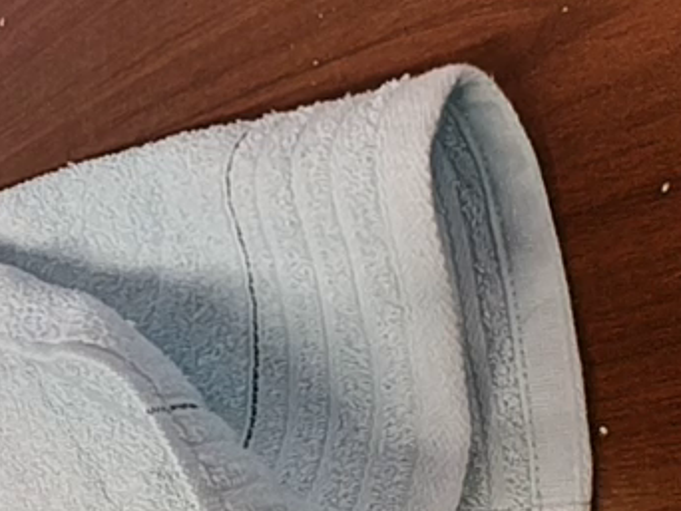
[request] Is the surface at 325,329 in excess of 8cm from the lens? Answer in JSON.
[reply] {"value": true}
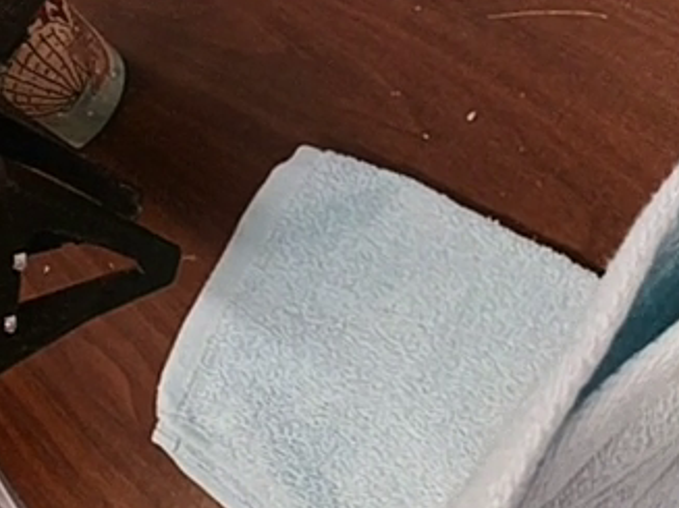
[request] Is the surface at 198,106 in excess of 70cm from the lens? Answer in JSON.
[reply] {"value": false}
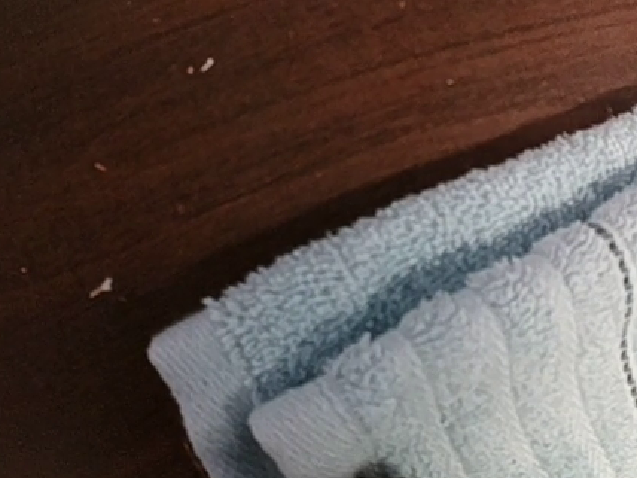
[request] Is the surface at 322,256 in excess of 18cm from the lens? Answer in JSON.
[reply] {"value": false}
